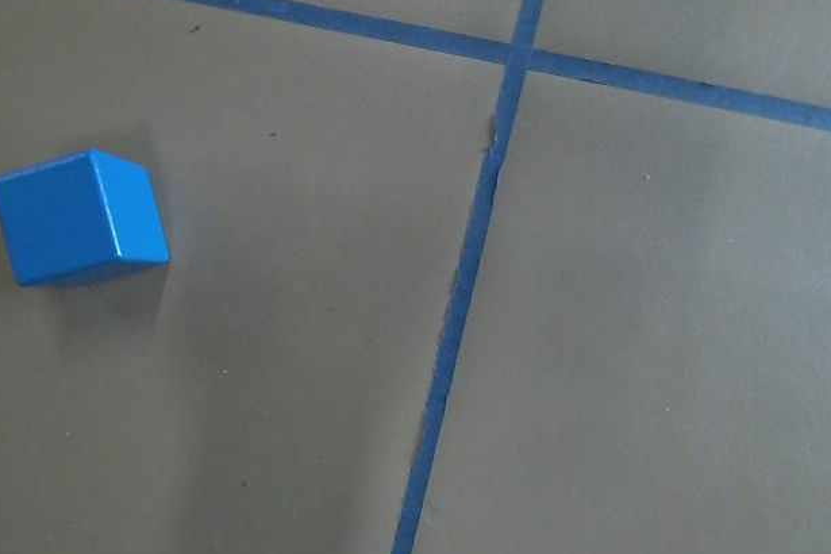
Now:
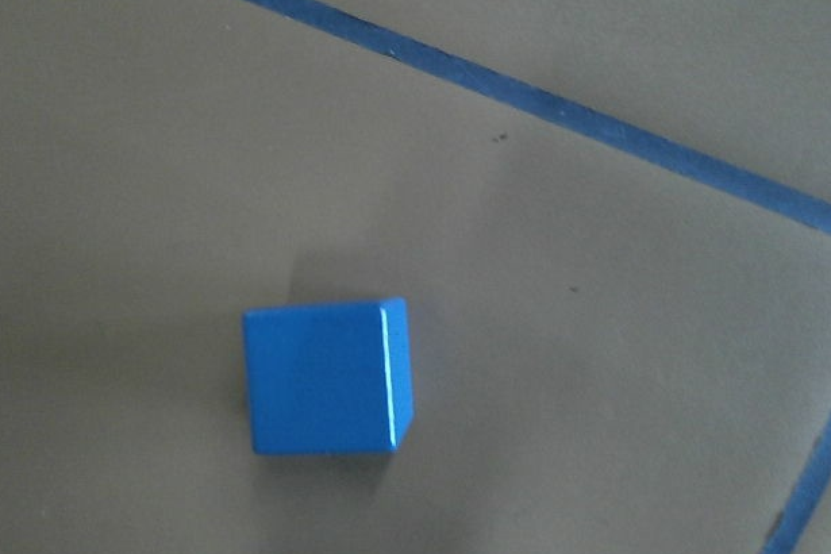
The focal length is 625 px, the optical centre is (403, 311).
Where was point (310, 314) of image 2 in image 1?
[41, 168]
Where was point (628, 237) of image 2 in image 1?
[304, 85]
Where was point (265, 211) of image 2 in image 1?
[29, 121]
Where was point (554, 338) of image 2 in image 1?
[266, 175]
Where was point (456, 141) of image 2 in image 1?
[162, 37]
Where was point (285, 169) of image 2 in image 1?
[38, 85]
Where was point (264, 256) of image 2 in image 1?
[34, 157]
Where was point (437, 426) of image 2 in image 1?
[193, 263]
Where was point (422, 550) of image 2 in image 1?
[202, 364]
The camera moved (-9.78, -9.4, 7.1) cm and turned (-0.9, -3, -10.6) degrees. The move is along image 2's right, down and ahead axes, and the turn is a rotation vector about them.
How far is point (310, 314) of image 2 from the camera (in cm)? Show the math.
In image 1: (41, 168)
Lens distortion: small
Without the rotation = (41, 168) rotated by (0.9, 3, 10.6) degrees = (114, 102)
Shift in y = 102 - 314 = -212 px
Pixels from centre = 102 - 311 = -209 px
Depth = (focal length * move down - pixels from centre * move ahead) / shift = (625 * (-9.4) - (-209) * 7.1) / (-212) = (-5875 - (-1483.9)) / (-212) = -4391.1 / (-212) = 20.7 cm
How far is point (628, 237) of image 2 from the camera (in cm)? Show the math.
In image 1: (304, 85)
Lens distortion: small
Without the rotation = (304, 85) rotated by (0.9, 3, 10.6) degrees = (381, 64)
Shift in x = 381 - 628 = -247 px
Pixels from centre = 381 - 403 = -22 px
Depth = (focal length * move right - pixels from centre * move ahead) / shift = (625 * (-9.78) - (-22) * 7.1) / (-247) = (-6112.5 - (-156.2)) / (-247) = -5956.3 / (-247) = 24.1 cm
